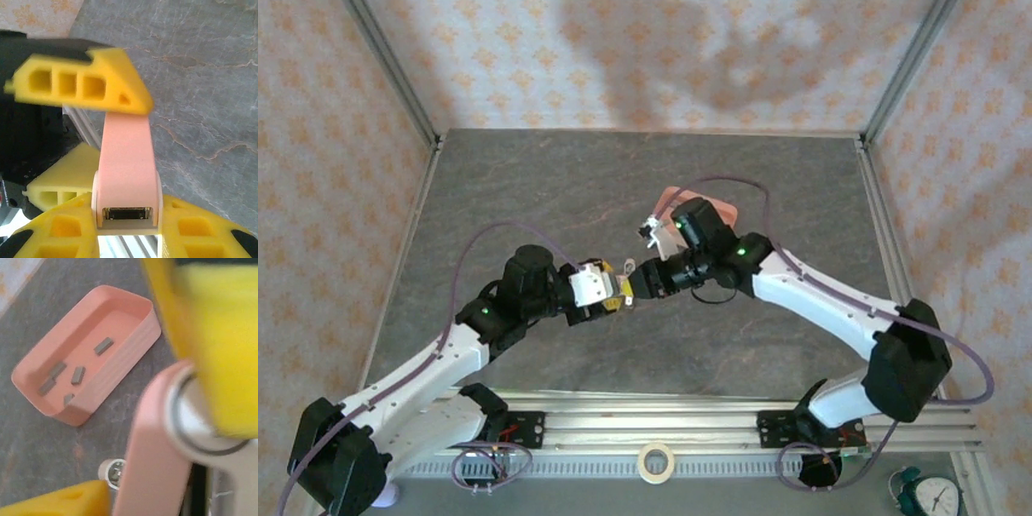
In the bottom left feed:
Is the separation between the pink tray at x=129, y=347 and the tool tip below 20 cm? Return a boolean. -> false
